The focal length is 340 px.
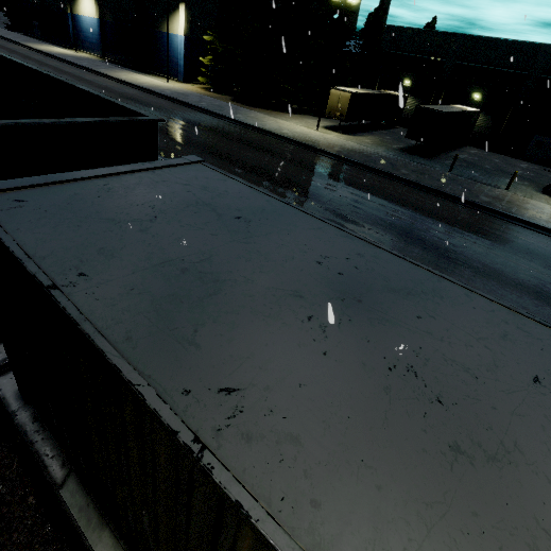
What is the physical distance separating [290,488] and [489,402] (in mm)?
1212

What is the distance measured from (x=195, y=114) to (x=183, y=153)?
11.8m

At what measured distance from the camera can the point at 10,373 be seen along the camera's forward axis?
14.5ft

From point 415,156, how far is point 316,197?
16.1m

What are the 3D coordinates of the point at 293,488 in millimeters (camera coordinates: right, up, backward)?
(69, -814, -1357)

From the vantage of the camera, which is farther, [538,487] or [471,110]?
[471,110]

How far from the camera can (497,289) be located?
38.5 ft

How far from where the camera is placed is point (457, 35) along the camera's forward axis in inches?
1345

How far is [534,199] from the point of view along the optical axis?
2238 centimetres

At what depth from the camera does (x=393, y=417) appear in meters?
1.69

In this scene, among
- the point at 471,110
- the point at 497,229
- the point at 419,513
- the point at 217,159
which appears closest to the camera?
the point at 419,513

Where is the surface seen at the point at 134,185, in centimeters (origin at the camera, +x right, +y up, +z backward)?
(-145, 93, -343)

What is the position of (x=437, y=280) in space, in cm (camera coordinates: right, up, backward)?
(135, -4, -284)

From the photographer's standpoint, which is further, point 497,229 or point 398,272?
point 497,229

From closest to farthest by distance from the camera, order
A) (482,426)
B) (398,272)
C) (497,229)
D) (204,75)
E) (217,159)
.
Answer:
(482,426)
(398,272)
(497,229)
(217,159)
(204,75)

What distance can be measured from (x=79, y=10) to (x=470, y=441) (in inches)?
2900

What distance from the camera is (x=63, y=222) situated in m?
2.63

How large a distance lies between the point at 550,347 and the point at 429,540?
5.73 feet

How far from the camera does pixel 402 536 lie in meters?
1.29

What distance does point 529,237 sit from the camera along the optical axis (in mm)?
16453

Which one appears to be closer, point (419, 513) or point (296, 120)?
point (419, 513)

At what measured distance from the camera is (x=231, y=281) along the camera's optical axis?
7.76 feet

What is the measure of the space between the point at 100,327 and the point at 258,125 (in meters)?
28.0
